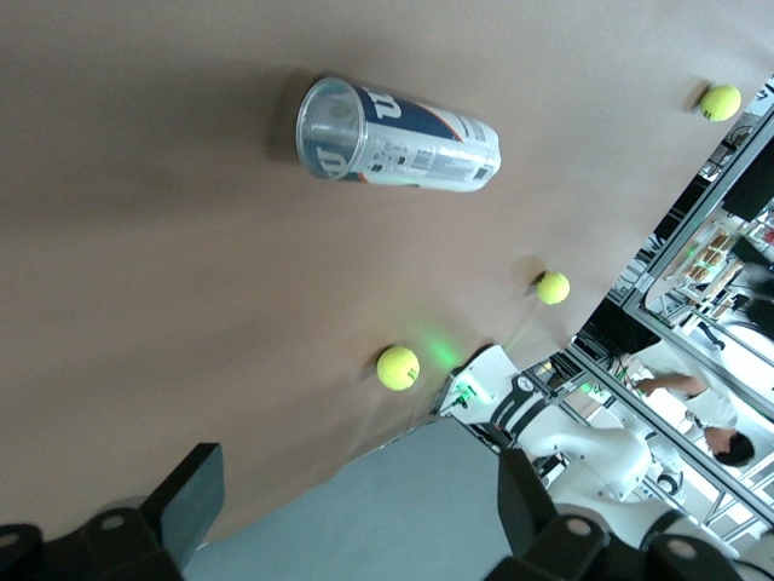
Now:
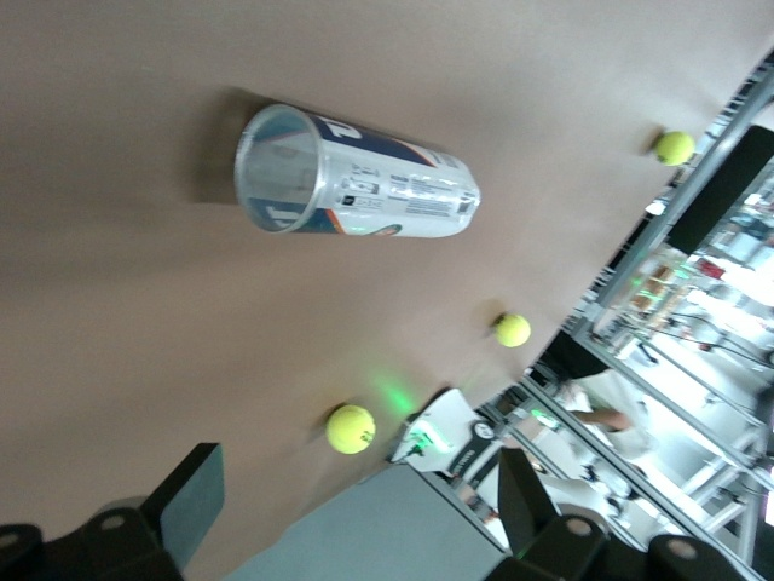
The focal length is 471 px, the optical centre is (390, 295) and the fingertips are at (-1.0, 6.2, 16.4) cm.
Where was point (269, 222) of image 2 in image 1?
[320, 171]
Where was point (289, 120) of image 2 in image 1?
[339, 90]
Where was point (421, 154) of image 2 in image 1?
[448, 123]
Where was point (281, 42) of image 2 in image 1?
[334, 26]
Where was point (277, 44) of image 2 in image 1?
[331, 27]
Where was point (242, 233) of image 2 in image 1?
[300, 179]
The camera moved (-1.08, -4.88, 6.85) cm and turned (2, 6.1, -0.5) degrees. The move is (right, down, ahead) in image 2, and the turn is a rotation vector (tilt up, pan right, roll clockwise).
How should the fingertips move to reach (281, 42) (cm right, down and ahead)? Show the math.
In image 1: (334, 26)
Lens distortion: too large to triangulate
Depth by eye ~ 27.3 cm
Right of the camera ~ -6.4 cm
Down from the camera ~ -14.8 cm
From the fingertips = (right, down, depth) - fingertips = (-6.4, -14.8, 27.3) - (-1.0, 6.2, 16.4) = (-5.4, -21.0, 10.9) cm
Is that point where the fingertips would close? no
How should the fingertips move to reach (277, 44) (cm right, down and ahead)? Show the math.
In image 1: (331, 27)
Lens distortion: too large to triangulate
Depth by eye ~ 27.1 cm
Right of the camera ~ -6.6 cm
Down from the camera ~ -14.6 cm
From the fingertips = (right, down, depth) - fingertips = (-6.6, -14.6, 27.1) - (-1.0, 6.2, 16.4) = (-5.6, -20.8, 10.7) cm
Is that point where the fingertips would close? no
